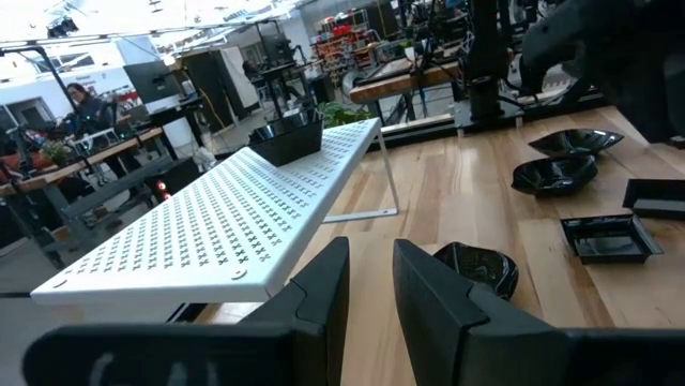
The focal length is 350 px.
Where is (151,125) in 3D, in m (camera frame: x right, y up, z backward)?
(-1.682, 0.607, -2.994)

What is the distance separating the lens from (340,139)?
0.414m

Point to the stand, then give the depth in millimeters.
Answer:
(231, 224), 293 millimeters

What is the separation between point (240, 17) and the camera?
4.492 m

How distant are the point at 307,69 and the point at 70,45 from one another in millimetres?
2482

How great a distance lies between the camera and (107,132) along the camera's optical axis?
9.097 ft

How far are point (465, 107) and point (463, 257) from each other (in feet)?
1.719

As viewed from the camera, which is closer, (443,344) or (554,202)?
(443,344)

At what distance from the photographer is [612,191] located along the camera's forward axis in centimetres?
38.0

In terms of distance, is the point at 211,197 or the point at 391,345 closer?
the point at 391,345

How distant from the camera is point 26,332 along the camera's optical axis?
7.178 ft

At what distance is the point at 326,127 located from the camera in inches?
26.86

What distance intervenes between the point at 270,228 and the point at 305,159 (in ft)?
0.490

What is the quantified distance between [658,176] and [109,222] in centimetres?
385.3

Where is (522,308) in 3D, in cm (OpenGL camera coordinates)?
(14.7, -9.3, -28.4)

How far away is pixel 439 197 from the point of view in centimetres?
48.5

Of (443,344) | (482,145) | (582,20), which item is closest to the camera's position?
(443,344)

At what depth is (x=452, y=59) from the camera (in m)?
0.738
